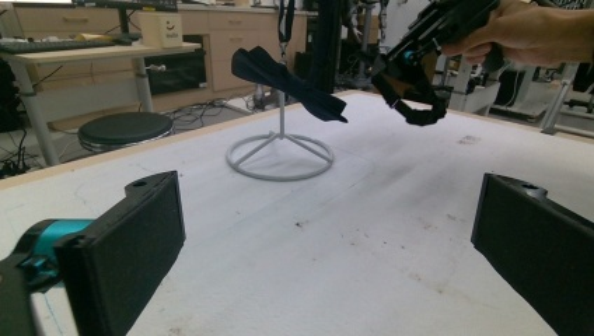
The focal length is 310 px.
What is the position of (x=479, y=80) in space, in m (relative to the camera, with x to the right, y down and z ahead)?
(1.485, -0.713, 2.458)

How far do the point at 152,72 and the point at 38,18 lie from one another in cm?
74.9

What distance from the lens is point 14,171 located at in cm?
152.9

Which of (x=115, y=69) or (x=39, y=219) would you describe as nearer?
(x=39, y=219)

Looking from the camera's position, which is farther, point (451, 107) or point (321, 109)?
point (451, 107)

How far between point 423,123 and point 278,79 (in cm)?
16.2

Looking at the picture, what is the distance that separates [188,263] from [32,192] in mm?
202

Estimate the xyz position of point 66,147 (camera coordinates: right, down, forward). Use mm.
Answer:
(-1494, -132, 1953)

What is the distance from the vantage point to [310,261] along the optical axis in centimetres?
23.2

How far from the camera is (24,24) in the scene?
1.799 meters

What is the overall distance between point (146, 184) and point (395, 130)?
0.472 meters

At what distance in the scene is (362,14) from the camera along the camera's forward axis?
3.347 m

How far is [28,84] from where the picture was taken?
135.2 cm

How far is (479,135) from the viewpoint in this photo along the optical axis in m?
0.504

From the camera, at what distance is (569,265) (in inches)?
2.56

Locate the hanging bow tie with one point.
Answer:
(287, 74)

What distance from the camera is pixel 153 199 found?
0.074m

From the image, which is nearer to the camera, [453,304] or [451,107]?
[453,304]
